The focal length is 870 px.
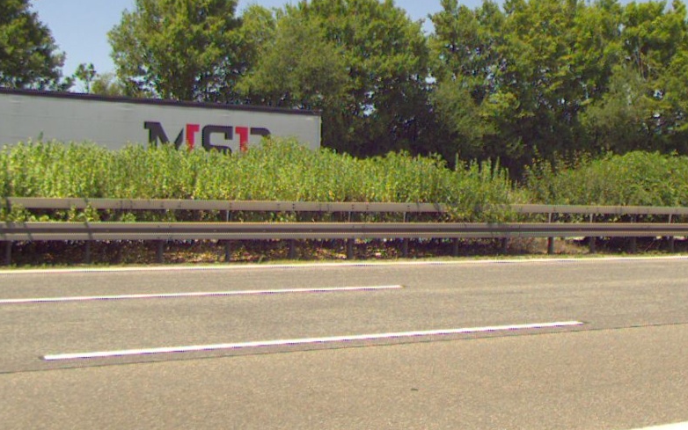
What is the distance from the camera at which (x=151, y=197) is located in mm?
16025

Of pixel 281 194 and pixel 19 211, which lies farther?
pixel 281 194

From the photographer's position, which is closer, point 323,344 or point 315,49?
point 323,344

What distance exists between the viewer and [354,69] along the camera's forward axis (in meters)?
43.0

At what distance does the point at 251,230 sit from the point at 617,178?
34.9 ft

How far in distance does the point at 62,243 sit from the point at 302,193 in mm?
4930

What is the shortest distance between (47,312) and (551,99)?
4489 centimetres

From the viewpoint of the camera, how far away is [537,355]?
7722 mm

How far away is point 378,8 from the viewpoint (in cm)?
4461

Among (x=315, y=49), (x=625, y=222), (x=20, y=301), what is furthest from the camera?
(x=315, y=49)

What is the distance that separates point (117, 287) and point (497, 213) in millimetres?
10337

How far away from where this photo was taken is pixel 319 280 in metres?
12.9

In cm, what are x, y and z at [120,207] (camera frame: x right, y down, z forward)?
(-403, -13, 1568)

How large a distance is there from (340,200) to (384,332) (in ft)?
30.4

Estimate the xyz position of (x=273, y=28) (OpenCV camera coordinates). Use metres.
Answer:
(-3.36, -8.51, 40.91)

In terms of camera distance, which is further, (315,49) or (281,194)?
(315,49)

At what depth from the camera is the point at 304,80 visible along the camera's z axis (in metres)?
40.3

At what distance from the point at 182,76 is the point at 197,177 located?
83.2ft

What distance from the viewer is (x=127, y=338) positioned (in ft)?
26.2

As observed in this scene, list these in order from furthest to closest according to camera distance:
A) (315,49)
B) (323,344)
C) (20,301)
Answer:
(315,49) > (20,301) > (323,344)

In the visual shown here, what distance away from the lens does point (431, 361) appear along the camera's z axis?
7362 mm

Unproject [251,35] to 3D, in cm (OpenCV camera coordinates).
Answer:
(-451, -837, 4189)

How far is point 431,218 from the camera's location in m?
18.6
